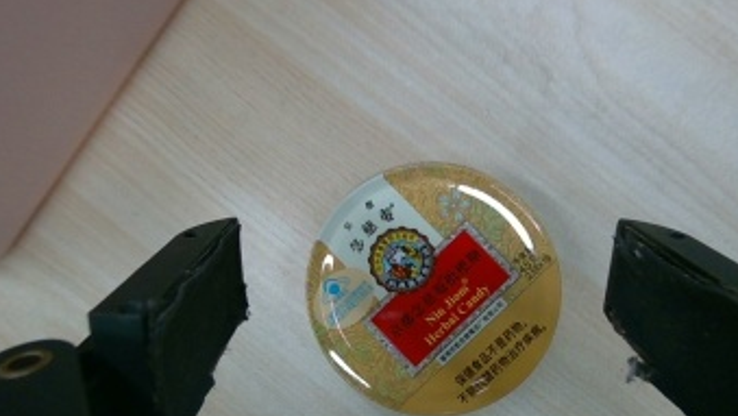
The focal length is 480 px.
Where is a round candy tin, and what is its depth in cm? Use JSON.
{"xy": [436, 292], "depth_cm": 12.8}
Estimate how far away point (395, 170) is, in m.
0.13
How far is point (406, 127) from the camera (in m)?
0.15
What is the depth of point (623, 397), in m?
0.15
